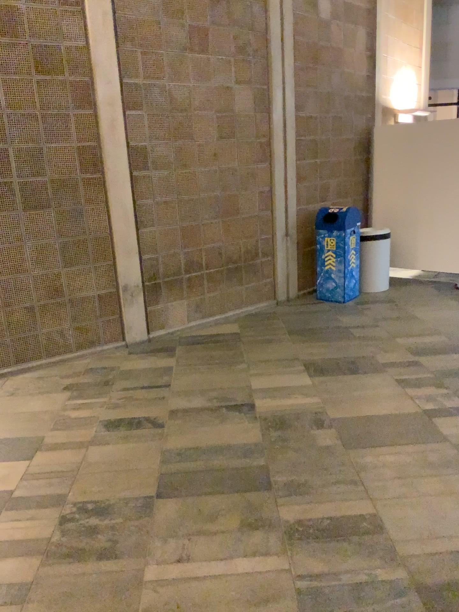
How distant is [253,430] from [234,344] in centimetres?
154

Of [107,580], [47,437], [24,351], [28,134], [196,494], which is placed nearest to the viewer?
[107,580]

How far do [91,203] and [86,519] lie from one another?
8.93 feet

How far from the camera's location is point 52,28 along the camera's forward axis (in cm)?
392

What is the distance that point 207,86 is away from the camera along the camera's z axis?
4824 mm

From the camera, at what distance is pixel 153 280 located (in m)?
4.83

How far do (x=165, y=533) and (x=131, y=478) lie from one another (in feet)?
1.62

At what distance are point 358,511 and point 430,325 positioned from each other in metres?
2.84

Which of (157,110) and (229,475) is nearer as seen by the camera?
(229,475)

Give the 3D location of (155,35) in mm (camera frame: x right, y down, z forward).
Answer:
(-632, -2280, 4387)

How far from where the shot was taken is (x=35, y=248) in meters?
4.17

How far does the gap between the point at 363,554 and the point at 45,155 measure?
3587 millimetres

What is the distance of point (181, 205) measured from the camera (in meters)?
4.88

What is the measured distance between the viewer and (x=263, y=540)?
7.27 ft

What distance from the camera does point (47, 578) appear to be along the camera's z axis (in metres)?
2.09

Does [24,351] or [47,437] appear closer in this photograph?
[47,437]

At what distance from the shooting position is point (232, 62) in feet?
16.2

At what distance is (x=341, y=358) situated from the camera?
13.6ft

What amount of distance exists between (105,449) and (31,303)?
176 centimetres

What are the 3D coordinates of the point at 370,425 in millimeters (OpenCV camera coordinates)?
(865, 768, 3084)

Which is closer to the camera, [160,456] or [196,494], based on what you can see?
[196,494]

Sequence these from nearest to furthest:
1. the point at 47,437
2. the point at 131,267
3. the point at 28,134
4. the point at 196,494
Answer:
the point at 196,494, the point at 47,437, the point at 28,134, the point at 131,267

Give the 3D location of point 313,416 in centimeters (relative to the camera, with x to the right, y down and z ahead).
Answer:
(54, 75, 325)
